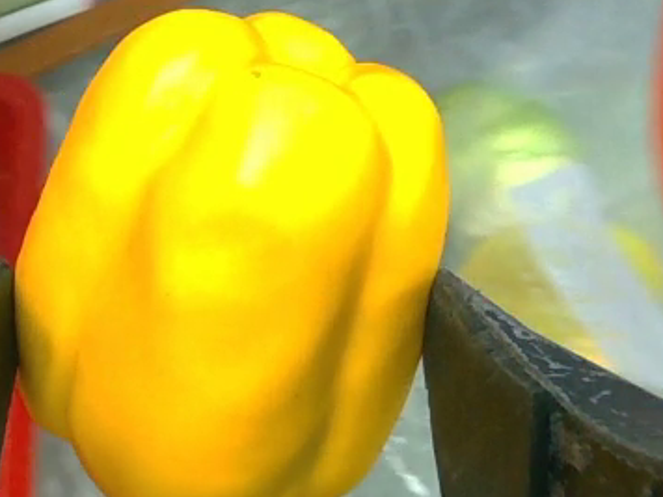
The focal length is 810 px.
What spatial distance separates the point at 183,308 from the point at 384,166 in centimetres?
3.5

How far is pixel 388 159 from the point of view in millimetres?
119

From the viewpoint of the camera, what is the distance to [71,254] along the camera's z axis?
0.389ft

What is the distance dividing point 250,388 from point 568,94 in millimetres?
510

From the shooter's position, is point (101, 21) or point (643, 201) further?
point (643, 201)

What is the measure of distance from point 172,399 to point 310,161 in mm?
39

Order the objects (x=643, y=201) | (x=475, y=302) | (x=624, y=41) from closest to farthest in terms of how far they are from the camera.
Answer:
(x=475, y=302) → (x=643, y=201) → (x=624, y=41)

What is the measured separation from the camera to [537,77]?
56.9cm

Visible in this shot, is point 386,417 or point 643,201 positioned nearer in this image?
point 386,417

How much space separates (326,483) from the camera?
0.445ft

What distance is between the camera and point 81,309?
120 mm

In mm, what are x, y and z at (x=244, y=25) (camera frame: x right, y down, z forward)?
(-13, -34, 121)

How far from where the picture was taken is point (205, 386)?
11.2 centimetres

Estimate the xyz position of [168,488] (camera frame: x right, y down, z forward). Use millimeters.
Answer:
(-24, 35, 118)

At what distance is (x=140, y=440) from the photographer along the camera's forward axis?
0.382 ft

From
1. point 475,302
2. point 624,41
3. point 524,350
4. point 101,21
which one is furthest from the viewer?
point 624,41

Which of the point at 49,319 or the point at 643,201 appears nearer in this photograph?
the point at 49,319

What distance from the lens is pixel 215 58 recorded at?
0.12 meters

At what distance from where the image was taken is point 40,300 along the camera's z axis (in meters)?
0.12

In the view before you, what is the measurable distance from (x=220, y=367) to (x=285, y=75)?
0.04m

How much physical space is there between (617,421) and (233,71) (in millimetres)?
67

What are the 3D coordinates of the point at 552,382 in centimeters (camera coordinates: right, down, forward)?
(2.5, 1.5, 9.6)
